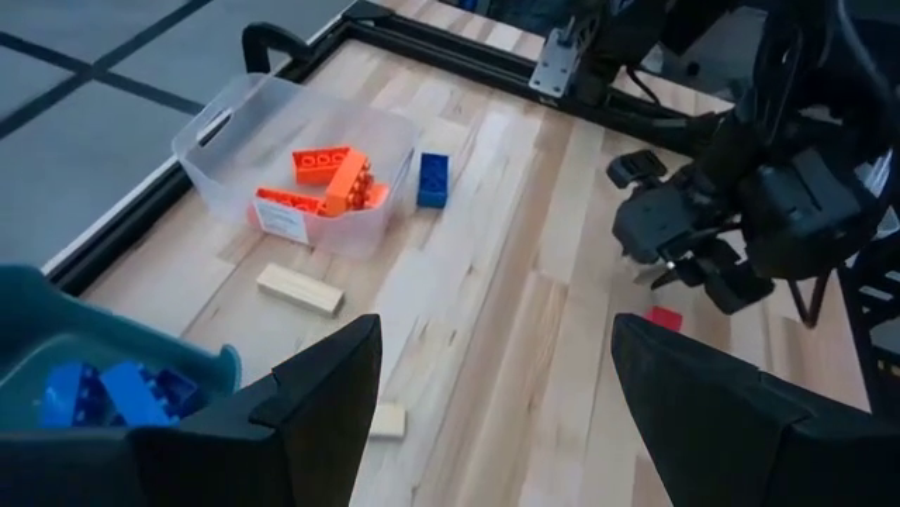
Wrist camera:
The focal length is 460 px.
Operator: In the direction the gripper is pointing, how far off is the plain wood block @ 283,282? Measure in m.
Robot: 0.284
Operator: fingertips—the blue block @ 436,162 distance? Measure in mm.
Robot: 437
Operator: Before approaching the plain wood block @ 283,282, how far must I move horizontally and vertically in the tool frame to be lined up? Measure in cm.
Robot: left: 16.7 / down: 10.6
